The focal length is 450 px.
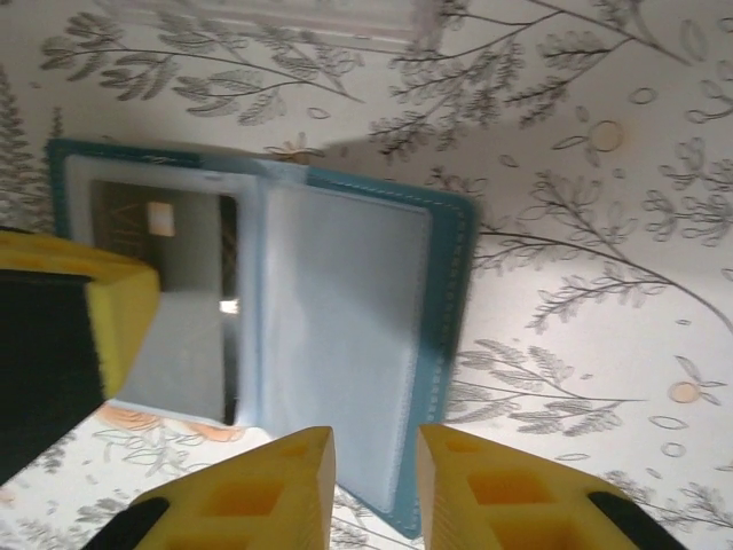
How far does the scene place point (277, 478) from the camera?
70 mm

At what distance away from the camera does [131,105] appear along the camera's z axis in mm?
150

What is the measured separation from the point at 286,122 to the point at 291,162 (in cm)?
1.3

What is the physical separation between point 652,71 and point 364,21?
0.082 meters

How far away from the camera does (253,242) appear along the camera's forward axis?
147 millimetres

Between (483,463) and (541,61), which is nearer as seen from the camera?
(483,463)

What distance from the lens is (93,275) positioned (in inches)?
4.59

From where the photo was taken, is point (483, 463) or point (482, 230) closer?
point (483, 463)

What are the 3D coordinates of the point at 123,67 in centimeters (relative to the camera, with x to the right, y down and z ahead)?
(-8.2, -6.9, 14.7)

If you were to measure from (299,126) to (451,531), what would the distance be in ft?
0.399

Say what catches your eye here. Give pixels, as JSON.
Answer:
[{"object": "small clear plastic tray", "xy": [275, 17]}]

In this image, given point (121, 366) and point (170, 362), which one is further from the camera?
point (170, 362)

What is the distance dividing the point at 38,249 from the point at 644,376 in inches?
7.54

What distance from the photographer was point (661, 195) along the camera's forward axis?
0.132 meters

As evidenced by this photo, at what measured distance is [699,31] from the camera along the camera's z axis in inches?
4.68

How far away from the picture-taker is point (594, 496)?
62mm

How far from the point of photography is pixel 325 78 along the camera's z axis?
0.138 metres

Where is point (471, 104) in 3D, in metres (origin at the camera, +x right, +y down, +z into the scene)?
(0.030, -0.051, 0.133)
